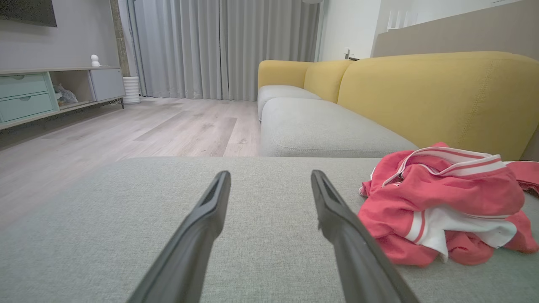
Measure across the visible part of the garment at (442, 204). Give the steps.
Actual size ≈ 13.8 cm
Endpoints: (431, 147), (454, 260)
Size in pixels = √((454 − 431)² + (260 − 147)²) = 115 px
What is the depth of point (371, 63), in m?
1.242
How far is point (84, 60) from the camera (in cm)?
225.6
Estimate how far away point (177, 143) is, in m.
1.550
